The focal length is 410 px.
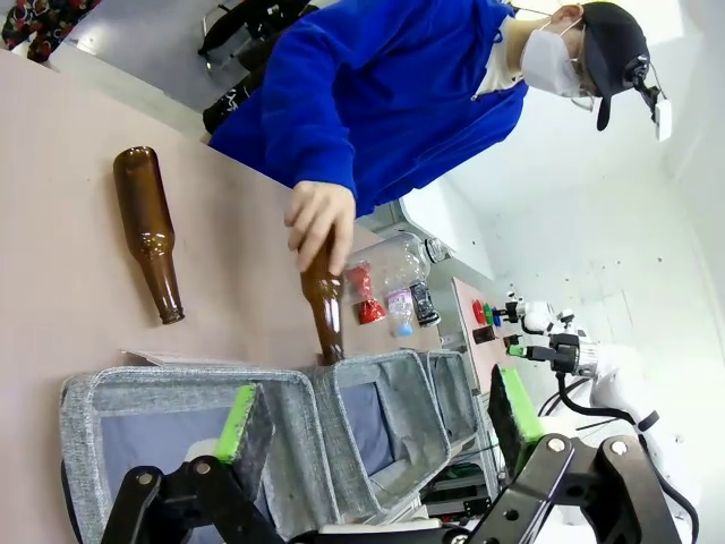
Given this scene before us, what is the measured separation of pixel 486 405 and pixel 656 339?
1.867 m

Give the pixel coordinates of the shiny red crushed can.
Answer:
(364, 294)

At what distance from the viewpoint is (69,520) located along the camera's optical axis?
0.775 ft

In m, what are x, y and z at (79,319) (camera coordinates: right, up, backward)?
(-0.268, -0.039, -0.323)

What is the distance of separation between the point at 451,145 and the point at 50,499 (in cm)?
77.9

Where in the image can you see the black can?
(424, 303)

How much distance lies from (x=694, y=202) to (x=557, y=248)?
126.1cm

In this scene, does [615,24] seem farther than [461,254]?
No

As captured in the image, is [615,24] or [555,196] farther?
[555,196]

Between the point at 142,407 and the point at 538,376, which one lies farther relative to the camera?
the point at 538,376

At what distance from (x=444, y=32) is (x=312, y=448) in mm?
629

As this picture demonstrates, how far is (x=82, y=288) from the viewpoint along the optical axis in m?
0.333

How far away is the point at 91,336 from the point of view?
329 millimetres

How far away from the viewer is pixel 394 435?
2.461 ft

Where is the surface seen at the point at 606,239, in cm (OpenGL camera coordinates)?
(200.8, 31.7, -295.5)

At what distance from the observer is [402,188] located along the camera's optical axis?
33.28 inches

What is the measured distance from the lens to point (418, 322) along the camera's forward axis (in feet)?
3.573

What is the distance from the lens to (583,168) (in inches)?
108.79

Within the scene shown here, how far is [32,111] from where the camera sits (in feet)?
1.003
